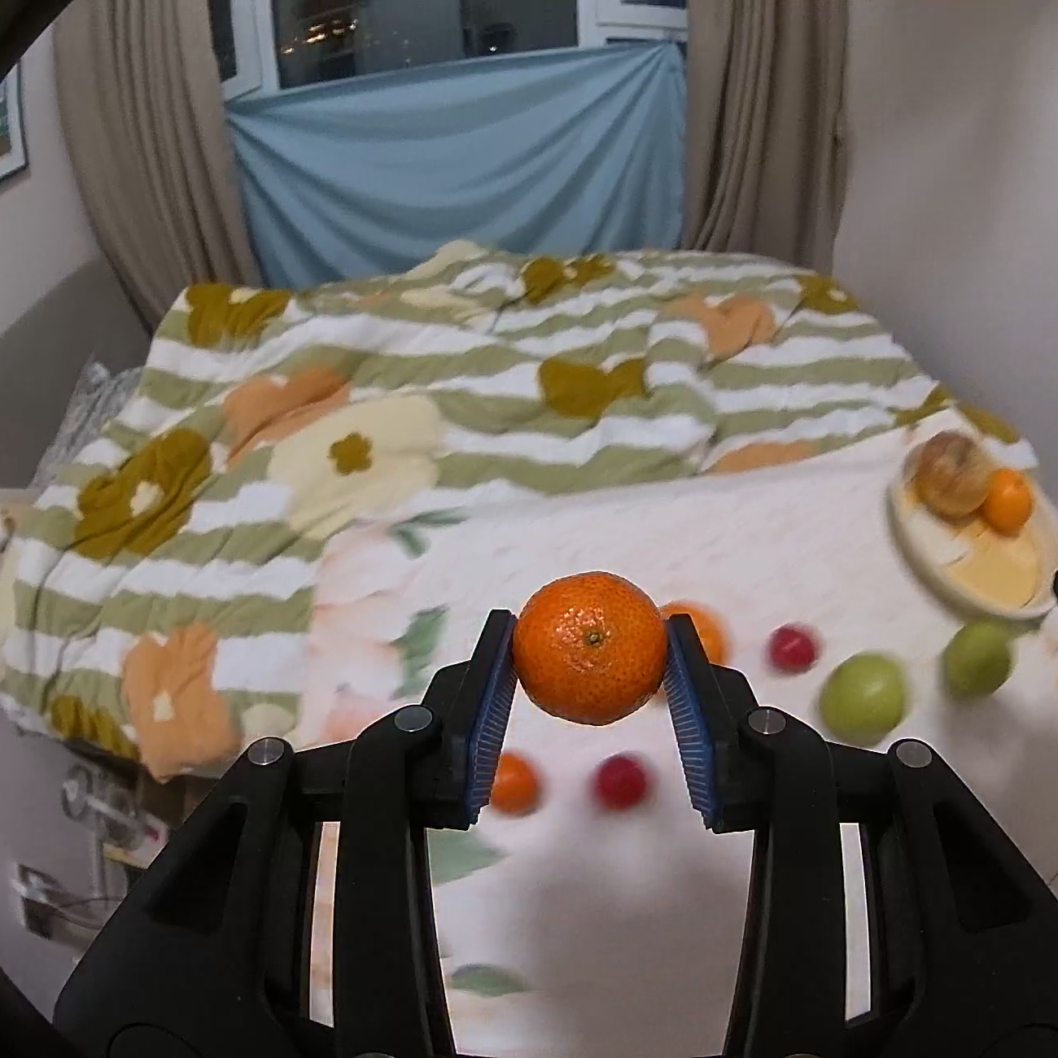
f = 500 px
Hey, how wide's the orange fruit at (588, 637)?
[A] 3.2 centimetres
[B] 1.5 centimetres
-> [A] 3.2 centimetres
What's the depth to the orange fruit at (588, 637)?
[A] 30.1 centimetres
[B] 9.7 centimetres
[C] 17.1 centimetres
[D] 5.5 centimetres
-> [B] 9.7 centimetres
